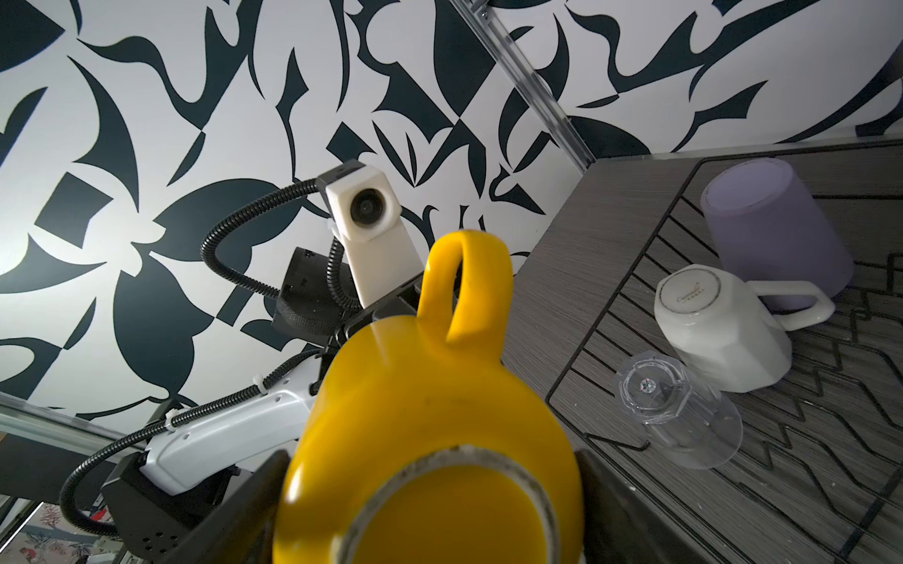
**how far r the fingers from the yellow mug @ (434, 471)
(Unit: inches)**
1.3 inches.

**How should I move — left/right, up/down — so the gripper aims at the lilac tumbler, in inches?**
11.1 inches to the right and 0.1 inches up.

**gripper pushed 10 inches where it points... still short of the lilac tumbler?**
No.

**What is the remaining forward travel for the fingers to reach the white mug @ (729, 339), in inches?**
6.0 inches.

**How far left or right of the fingertips is the white mug @ (729, 339), in inches?**
9.4 inches to the right.

